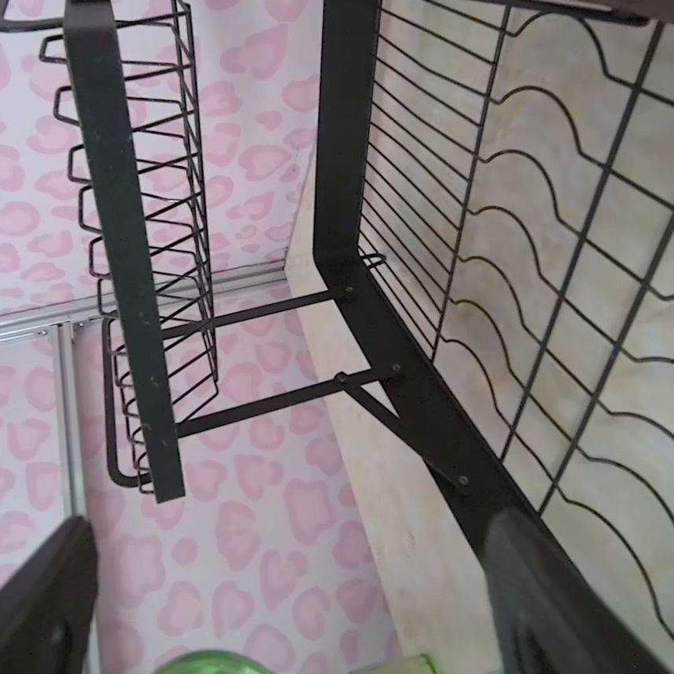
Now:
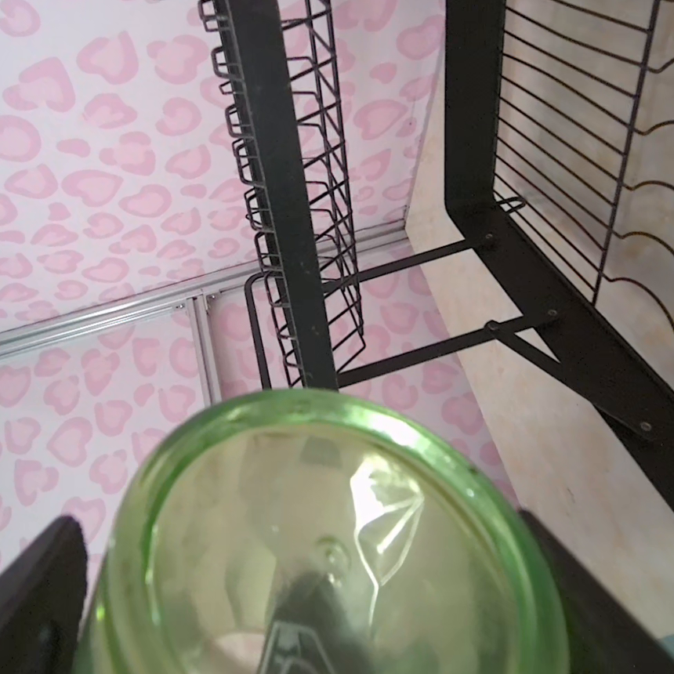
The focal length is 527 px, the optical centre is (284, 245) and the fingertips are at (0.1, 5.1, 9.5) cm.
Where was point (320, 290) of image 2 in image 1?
[160, 341]
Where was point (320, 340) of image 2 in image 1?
[159, 392]
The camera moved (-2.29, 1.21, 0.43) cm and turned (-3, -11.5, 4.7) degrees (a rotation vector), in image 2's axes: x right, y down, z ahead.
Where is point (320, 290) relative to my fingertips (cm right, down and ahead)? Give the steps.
In image 1: (160, 341)
Lens distortion: small
With the camera's turn undone = (160, 341) rotated by (3, 11.5, -4.7) degrees = (275, 316)
Disparity in x = 275 − 320 = -45 px
Pixels from centre = 275 − 284 = -9 px
Depth = (focal length × move right − pixels from centre × move ahead) / disparity = (527 × (-2.29) − (-9) × 0.43) / (-45) = (-1206.83 − (-3.87)) / (-45) = -1202.96 / (-45) = 26.7 cm
Right of the camera ≈ 1.8 cm
Down from the camera ≈ 2.1 cm
Offset = (right, down, depth) − fingertips = (1.8, 2.1, 26.7) − (0.1, 5.1, 9.5) = (1.7, -3.0, 17.2) cm
Would the fingertips close on that exact spot? no
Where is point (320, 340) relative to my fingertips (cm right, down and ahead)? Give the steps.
In image 1: (159, 392)
Lens distortion: small
With the camera's turn undone = (159, 392) rotated by (3, 11.5, -4.7) degrees = (279, 365)
Disparity in x = 279 − 320 = -41 px
Pixels from centre = 279 − 284 = -5 px
Depth = (focal length × move right − pixels from centre × move ahead) / disparity = (527 × (-2.29) − (-5) × 0.43) / (-41) = (-1206.83 − (-2.15)) / (-41) = -1204.68 / (-41) = 29.4 cm
Right of the camera ≈ 2.1 cm
Down from the camera ≈ 5.0 cm
Offset = (right, down, depth) − fingertips = (2.1, 5.0, 29.4) − (0.1, 5.1, 9.5) = (2.0, -0.1, 19.9) cm
Would the fingertips close on that exact spot? no
